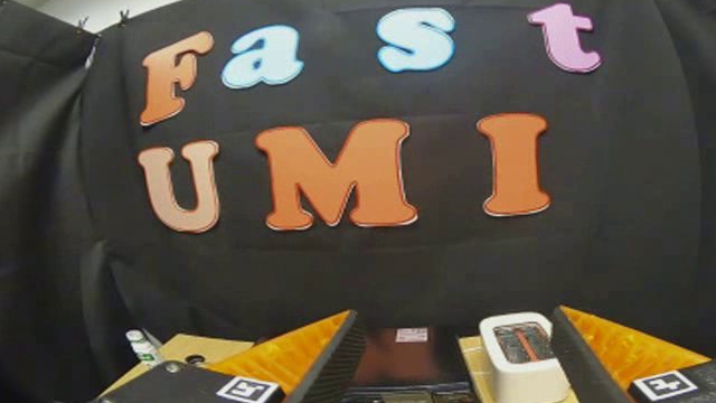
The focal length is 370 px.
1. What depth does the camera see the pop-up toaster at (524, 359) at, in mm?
Approximately 520 millimeters.
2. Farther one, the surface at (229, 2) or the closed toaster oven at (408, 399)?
The surface at (229, 2).
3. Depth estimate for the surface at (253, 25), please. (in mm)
Approximately 928 millimeters.
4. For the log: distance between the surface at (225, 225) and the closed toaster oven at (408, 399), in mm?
Approximately 699 millimeters.
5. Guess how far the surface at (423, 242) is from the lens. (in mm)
Approximately 887 millimeters.
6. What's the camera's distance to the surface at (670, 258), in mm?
Approximately 767 millimeters.
